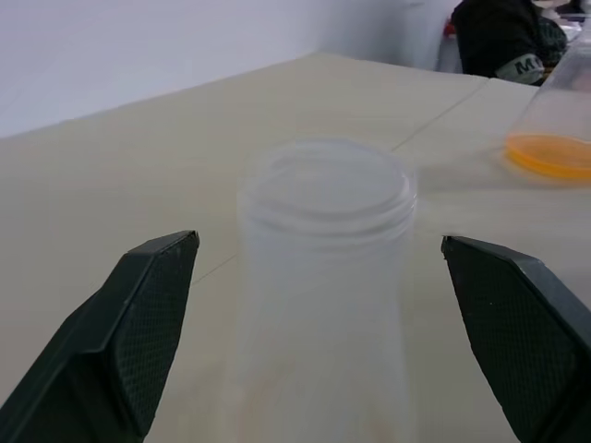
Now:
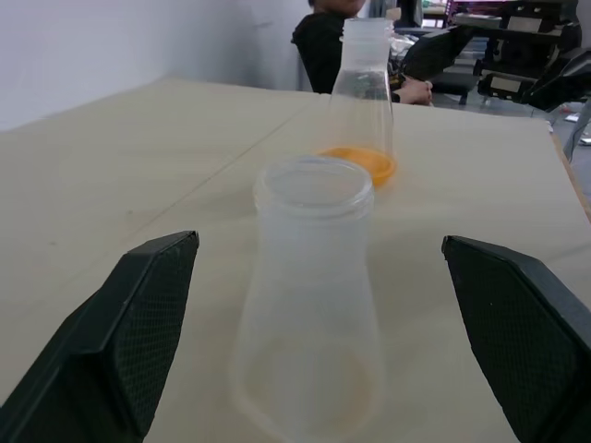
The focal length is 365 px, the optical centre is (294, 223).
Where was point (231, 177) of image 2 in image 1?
[406, 152]
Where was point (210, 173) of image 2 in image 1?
[382, 145]
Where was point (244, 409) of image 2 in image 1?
hidden
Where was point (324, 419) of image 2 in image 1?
out of view
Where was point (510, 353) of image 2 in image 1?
on the gripper
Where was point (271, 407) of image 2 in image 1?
hidden
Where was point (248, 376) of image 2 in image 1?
hidden
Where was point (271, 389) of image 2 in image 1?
hidden
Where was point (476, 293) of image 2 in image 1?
on the gripper
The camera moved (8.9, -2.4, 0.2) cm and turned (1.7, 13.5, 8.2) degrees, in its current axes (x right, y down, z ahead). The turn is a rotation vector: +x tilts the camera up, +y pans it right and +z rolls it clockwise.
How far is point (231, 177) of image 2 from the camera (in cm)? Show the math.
Same point in image 1: (406, 152)
Lens distortion: small
With the camera's turn undone = (406, 152) rotated by (-1.7, -13.5, -8.2) degrees = (307, 157)
Disparity in x = 307 - 231 = 76 px
Pixels from centre = 307 - 294 = 13 px
Depth = (focal length * move right - pixels from centre * move ahead) / disparity = (365 * 8.9 - 13 * 0.2) / 76 = (3248.5 - 2.6) / 76 = 3245.9 / 76 = 42.7 cm
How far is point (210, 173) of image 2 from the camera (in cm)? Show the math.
Same point in image 1: (382, 145)
Lens distortion: small
With the camera's turn undone = (382, 145) rotated by (-1.7, -13.5, -8.2) degrees = (284, 153)
Disparity in x = 284 - 210 = 74 px
Pixels from centre = 284 - 294 = -10 px
Depth = (focal length * move right - pixels from centre * move ahead) / disparity = (365 * 8.9 - (-10) * 0.2) / 74 = (3248.5 - (-2)) / 74 = 3250.5 / 74 = 43.9 cm
